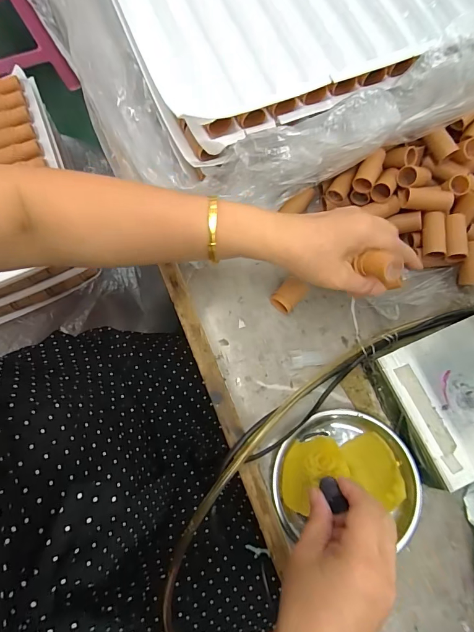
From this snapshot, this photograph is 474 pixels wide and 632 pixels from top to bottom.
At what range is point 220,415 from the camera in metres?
0.338

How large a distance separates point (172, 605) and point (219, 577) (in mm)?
54

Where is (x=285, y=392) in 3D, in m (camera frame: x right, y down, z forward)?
(0.050, 0.078, 0.366)

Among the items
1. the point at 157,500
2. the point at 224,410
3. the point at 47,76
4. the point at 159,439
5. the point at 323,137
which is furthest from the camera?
the point at 47,76

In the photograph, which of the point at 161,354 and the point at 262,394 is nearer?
the point at 262,394

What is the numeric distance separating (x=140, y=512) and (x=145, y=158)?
35.3 centimetres

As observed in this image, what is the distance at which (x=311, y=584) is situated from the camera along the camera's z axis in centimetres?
23.1

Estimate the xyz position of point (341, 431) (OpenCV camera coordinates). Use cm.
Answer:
(10.4, 11.5, 35.5)

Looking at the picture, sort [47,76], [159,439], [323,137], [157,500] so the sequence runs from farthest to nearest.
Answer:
[47,76], [159,439], [157,500], [323,137]

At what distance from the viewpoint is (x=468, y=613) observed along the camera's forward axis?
0.313 m

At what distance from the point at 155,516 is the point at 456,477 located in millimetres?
285

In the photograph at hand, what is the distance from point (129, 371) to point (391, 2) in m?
0.469

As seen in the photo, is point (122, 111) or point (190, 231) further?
point (122, 111)

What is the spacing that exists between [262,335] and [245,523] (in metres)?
0.233

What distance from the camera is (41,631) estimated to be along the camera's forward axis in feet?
0.753

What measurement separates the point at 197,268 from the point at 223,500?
0.957 ft

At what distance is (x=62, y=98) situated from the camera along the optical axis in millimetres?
1312

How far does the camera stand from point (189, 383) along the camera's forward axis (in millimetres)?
466

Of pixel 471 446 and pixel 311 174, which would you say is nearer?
pixel 471 446

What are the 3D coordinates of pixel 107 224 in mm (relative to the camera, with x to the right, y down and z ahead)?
(-104, -74, 287)

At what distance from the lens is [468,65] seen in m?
0.320

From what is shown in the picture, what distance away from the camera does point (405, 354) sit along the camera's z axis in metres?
0.327

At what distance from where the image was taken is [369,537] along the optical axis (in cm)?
23.9
